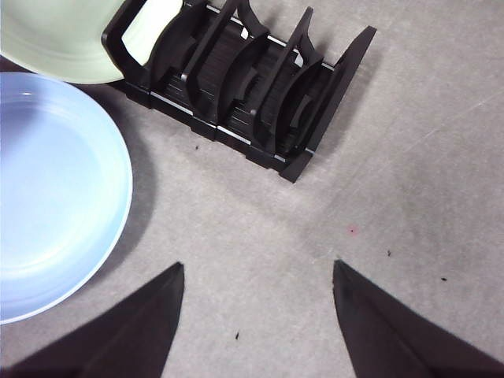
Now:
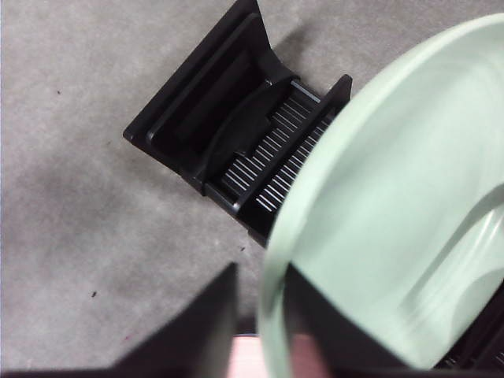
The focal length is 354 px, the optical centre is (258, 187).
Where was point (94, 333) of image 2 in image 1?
out of view
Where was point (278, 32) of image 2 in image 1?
out of view
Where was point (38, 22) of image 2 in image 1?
out of view
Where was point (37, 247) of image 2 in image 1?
out of view
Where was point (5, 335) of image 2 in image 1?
out of view
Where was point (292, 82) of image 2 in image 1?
out of view
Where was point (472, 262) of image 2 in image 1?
[153, 12]
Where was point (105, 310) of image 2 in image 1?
out of view
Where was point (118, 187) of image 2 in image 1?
out of view
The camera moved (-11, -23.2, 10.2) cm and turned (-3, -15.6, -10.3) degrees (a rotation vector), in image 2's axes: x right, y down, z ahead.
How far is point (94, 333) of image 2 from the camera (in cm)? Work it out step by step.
In image 1: out of view, so can't triangulate
Estimated depth ≈ 27.1 cm
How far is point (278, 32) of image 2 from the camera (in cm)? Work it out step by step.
In image 1: out of view, so can't triangulate
Estimated depth ≈ 29.4 cm
